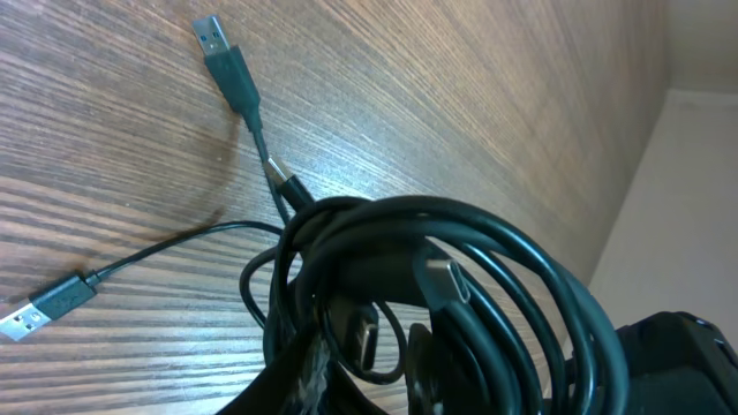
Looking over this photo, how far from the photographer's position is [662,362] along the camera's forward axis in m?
0.11

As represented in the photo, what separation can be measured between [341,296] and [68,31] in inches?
5.08

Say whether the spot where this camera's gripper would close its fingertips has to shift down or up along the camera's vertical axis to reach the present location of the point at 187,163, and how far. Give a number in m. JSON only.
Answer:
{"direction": "up", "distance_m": 0.054}

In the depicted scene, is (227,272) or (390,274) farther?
(227,272)

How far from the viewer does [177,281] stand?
0.583 feet

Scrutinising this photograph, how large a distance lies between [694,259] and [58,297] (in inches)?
36.83

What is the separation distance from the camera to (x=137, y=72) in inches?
5.62

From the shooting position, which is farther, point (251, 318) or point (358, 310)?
point (251, 318)

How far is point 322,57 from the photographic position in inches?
7.73

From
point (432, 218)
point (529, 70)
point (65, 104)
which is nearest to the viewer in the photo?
point (432, 218)

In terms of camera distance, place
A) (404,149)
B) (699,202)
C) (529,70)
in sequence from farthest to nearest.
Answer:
(699,202)
(529,70)
(404,149)

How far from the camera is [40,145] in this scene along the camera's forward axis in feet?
0.43

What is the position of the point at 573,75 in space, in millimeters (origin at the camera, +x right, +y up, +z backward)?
(233, 152, -424)

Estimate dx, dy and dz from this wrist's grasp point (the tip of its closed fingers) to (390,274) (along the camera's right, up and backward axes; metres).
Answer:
(0.006, 0.017, 0.000)

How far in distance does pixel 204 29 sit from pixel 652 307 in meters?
0.89

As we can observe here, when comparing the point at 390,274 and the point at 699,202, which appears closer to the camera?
the point at 390,274

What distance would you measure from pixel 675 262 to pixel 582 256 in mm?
205

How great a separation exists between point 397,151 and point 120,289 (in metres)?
0.18

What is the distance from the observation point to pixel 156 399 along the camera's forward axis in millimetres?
188

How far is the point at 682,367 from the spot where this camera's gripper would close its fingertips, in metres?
0.09

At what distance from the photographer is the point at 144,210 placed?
15.9 cm

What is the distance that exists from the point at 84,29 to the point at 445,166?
0.783 feet

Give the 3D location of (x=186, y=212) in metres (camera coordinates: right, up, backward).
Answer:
(-0.084, -0.002, -0.171)

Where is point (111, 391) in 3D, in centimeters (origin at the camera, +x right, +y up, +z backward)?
(-12.0, -8.5, -17.1)

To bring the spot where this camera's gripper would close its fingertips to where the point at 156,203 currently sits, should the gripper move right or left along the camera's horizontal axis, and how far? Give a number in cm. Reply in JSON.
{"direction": "left", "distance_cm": 9.2}

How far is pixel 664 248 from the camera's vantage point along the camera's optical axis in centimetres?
74.1

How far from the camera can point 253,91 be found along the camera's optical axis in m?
0.17
